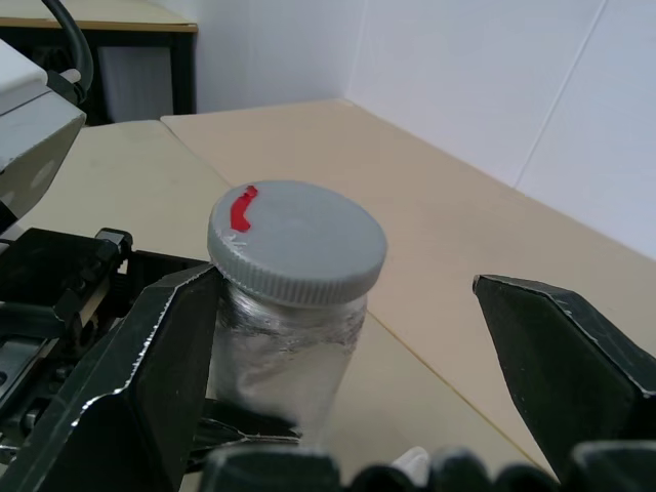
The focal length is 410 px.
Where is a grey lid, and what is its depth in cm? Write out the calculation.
Position in the image: (313, 250)
Endpoints: (211, 217), (379, 270)
Size in pixels = √((379 - 211)² + (270 - 217)²) = 176 px
Physical size ≈ 4.1 cm
Depth = focal length · physical size / size in pixels = 410 · 4.1 / 176 = 9.6 cm
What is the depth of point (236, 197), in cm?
10.4
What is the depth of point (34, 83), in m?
0.103
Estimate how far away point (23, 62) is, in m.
0.102
